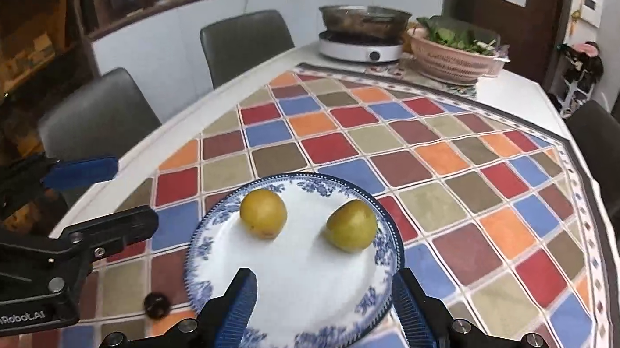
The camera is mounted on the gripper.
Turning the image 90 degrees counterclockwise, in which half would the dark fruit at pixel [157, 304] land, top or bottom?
bottom
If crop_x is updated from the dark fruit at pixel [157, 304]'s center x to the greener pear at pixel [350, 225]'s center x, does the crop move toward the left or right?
right
